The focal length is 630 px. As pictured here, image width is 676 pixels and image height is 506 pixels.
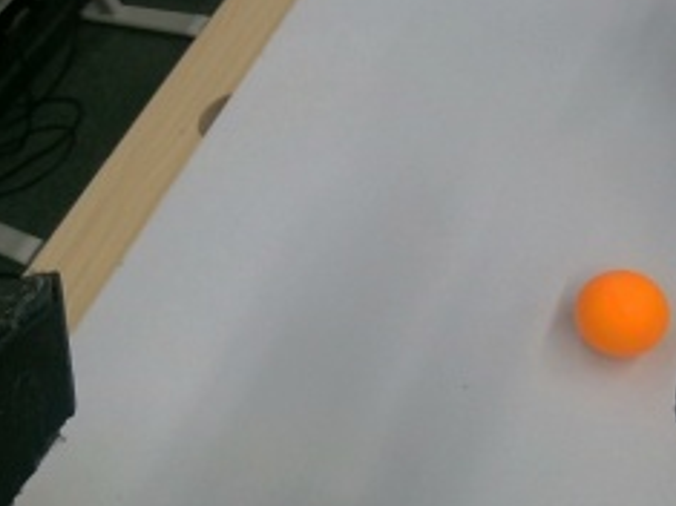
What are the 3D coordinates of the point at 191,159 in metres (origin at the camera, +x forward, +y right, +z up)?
(0.455, -0.108, 0.069)

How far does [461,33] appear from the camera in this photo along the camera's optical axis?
0.446 meters

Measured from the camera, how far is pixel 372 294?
36.0 centimetres

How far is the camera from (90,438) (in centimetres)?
36.2

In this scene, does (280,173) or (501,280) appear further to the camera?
(280,173)

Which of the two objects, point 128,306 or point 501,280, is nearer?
point 501,280

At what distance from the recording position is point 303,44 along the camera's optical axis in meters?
0.487

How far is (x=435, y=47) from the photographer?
446 mm

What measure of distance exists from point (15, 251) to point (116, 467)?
48.74 inches

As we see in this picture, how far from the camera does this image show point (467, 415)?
31.2 cm

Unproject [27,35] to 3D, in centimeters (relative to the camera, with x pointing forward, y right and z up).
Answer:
(191.7, -97.3, 68.0)

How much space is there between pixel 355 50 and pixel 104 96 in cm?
137.8

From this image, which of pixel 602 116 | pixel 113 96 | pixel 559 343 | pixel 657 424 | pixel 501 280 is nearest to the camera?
pixel 657 424

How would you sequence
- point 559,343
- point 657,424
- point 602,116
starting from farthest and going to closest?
point 602,116 > point 559,343 > point 657,424

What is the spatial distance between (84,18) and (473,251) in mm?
1875

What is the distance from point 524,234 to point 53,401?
30.9 centimetres

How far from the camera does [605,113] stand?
37.9 cm

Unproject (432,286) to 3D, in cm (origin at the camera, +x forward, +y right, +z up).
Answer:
(35.3, 5.3, -1.9)

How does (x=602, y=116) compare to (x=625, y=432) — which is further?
(x=602, y=116)

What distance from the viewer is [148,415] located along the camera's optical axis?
0.360m

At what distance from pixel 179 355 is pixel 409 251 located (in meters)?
0.151

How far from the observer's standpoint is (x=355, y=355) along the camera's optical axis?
34.4 cm

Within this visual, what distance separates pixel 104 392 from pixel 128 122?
1.328m
